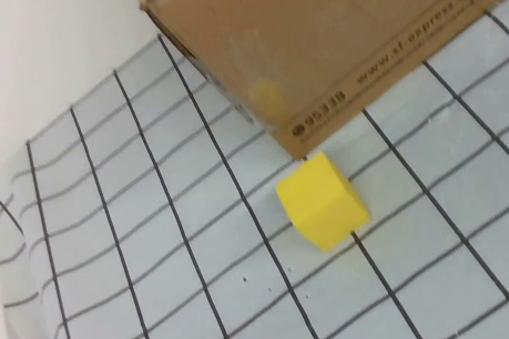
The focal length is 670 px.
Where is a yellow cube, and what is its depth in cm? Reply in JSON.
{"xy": [319, 198], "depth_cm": 37.0}
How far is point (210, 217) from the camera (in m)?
0.45
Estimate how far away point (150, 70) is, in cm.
55.1
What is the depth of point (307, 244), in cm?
40.3
